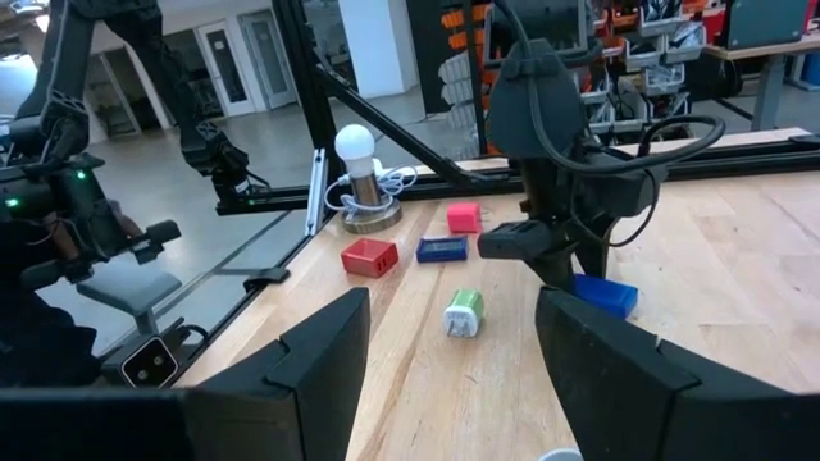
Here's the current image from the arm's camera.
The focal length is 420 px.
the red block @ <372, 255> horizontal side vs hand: left
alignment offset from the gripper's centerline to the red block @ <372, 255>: left by 5.9 centimeters, down by 14.5 centimeters
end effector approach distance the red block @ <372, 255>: 36.4 centimeters
